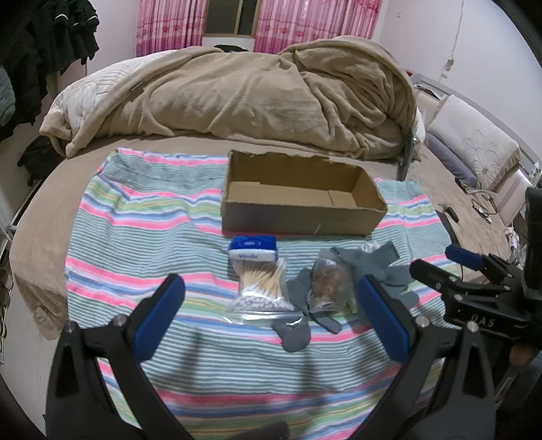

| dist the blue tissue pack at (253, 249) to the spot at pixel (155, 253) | 152 millimeters |
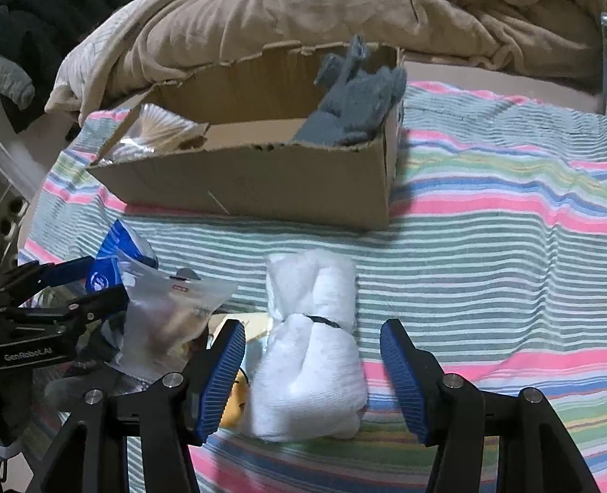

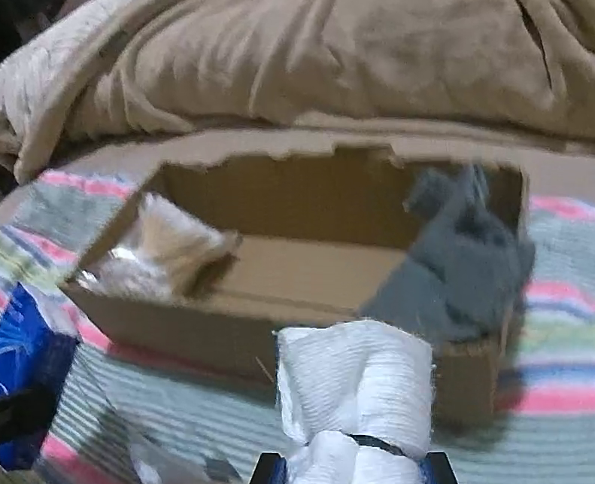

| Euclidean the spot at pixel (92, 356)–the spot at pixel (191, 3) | 536 millimeters |
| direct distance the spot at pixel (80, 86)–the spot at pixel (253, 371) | 581 millimeters |
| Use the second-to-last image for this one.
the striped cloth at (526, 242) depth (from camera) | 124 millimeters |
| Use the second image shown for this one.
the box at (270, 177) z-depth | 144 millimeters |
